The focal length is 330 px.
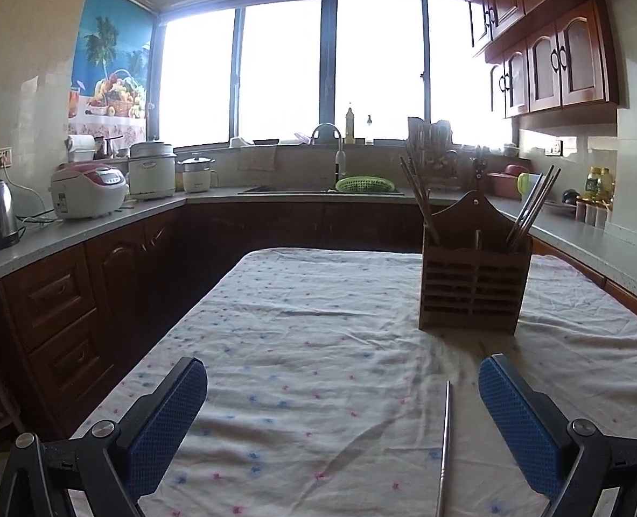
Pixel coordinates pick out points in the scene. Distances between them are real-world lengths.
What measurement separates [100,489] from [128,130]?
243.4cm

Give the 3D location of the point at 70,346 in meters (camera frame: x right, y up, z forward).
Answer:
(-0.791, -0.270, 0.813)

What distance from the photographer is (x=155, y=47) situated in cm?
194.3

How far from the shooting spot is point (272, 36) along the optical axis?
1.947 metres

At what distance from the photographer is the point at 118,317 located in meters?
1.079

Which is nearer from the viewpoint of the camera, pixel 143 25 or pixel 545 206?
pixel 545 206

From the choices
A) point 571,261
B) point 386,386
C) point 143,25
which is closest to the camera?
point 386,386

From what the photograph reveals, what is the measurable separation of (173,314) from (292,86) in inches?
63.72

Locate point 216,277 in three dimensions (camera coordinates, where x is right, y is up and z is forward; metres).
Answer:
(-0.524, -0.095, 1.651)

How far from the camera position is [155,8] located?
1.782 meters

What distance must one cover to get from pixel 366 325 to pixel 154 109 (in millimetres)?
2444

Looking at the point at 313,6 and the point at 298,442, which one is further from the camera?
the point at 313,6

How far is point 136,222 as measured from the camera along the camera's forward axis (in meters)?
1.193

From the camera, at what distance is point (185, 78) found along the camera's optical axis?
2.073 m

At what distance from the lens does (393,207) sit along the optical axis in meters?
1.456

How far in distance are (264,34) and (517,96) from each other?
170.2cm

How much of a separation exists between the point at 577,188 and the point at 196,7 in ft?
9.099

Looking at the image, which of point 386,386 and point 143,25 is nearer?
point 386,386

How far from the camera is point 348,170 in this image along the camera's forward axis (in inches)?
75.51

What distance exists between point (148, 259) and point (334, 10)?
1971 millimetres

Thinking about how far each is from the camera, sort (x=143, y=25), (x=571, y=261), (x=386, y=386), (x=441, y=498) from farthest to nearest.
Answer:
(x=143, y=25) > (x=571, y=261) > (x=386, y=386) > (x=441, y=498)

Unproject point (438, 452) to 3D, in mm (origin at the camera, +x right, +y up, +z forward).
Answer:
(95, -159, 227)

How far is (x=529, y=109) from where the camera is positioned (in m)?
1.269
